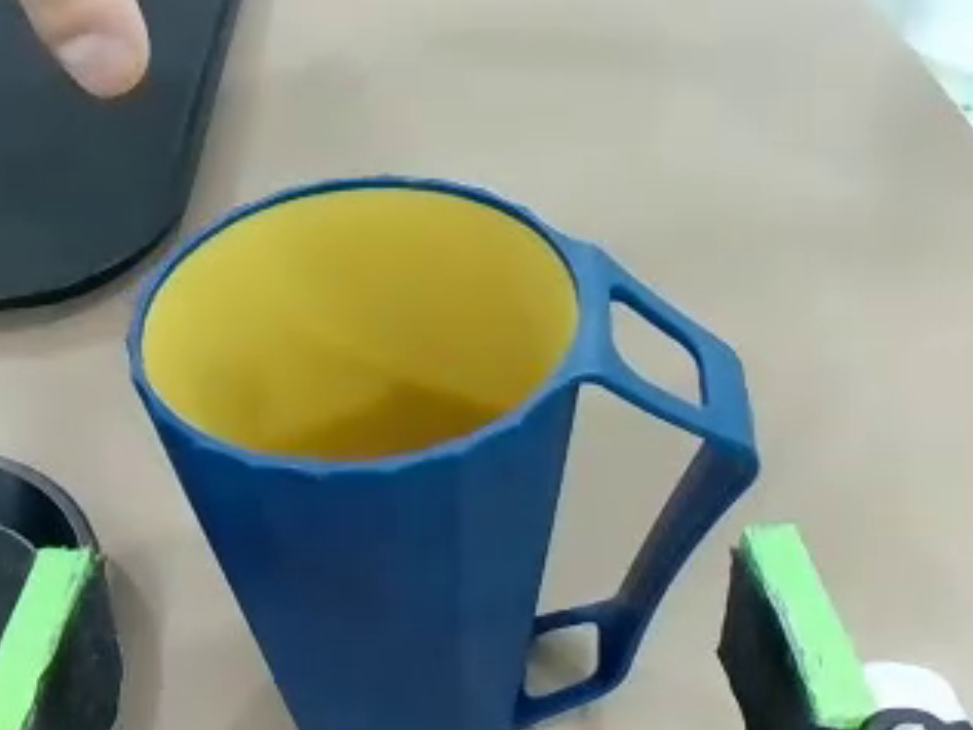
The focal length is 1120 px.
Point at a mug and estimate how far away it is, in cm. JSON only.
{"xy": [417, 472], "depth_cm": 15.9}
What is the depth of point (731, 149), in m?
0.434
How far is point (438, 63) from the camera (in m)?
0.508
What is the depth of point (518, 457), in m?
0.170
